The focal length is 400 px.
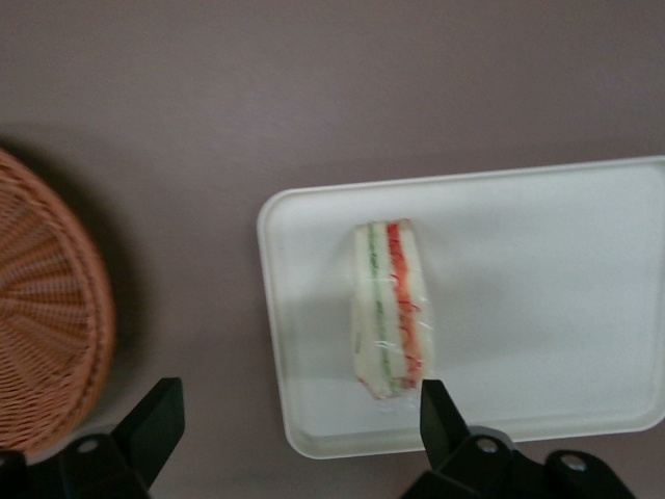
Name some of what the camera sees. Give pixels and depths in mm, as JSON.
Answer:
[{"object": "tray", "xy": [540, 313], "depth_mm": 376}, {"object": "basket", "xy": [52, 313], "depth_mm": 359}, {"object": "sandwich", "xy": [390, 309], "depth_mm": 308}]

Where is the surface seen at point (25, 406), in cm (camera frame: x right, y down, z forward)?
(-29.0, 14.2, 37.6)

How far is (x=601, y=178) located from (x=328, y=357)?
0.291 m

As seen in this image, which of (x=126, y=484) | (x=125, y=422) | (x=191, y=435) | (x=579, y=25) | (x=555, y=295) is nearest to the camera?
(x=126, y=484)

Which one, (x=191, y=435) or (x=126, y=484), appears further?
(x=191, y=435)

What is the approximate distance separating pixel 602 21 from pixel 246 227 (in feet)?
1.106

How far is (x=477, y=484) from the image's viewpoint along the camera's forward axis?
0.286ft

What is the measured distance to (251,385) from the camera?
0.393 meters

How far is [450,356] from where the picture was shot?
15.18 inches

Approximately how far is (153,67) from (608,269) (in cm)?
43.5

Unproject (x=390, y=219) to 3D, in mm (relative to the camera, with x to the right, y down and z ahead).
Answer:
(48, -31, 356)

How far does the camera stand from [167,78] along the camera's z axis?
0.331 meters

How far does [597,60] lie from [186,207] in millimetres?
367

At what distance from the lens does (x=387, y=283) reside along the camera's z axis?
320 mm

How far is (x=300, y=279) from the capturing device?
0.367 meters

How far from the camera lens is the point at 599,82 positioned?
1.091ft

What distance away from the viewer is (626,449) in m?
0.410

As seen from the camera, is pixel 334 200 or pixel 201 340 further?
pixel 201 340
